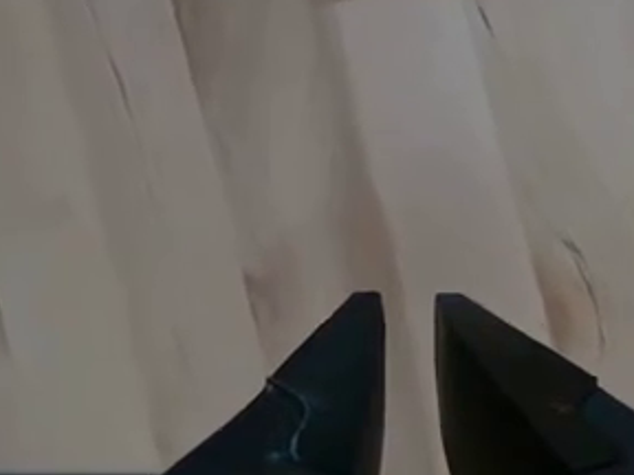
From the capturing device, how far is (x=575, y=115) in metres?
0.213

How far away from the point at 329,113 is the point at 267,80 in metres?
0.024

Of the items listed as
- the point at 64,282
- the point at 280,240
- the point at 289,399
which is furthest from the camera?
the point at 64,282

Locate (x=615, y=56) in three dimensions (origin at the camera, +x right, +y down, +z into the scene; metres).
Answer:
(0.090, -0.054, 0.209)

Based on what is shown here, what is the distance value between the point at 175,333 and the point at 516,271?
116mm

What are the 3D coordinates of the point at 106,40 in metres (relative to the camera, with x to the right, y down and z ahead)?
(-0.073, -0.068, 0.247)

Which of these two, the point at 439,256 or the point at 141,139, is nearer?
the point at 439,256

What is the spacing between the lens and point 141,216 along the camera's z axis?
249 mm

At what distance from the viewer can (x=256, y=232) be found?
9.44 inches

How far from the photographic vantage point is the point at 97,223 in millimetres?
253

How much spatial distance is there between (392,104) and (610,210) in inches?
2.92

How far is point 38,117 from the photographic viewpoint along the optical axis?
10.06 inches

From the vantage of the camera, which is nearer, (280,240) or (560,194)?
(560,194)

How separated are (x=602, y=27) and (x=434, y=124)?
0.058 metres

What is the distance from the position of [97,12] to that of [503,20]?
138 mm

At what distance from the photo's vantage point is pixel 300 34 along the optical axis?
0.231 m

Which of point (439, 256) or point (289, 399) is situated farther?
point (439, 256)

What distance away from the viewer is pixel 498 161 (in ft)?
0.720

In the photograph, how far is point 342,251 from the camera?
233 mm

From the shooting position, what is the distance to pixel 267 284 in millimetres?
240

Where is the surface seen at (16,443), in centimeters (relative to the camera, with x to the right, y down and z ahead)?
(-10.9, 7.5, 26.8)

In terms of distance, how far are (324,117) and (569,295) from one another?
0.095m

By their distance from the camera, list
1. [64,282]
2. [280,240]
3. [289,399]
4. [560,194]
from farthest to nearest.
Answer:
[64,282]
[280,240]
[560,194]
[289,399]
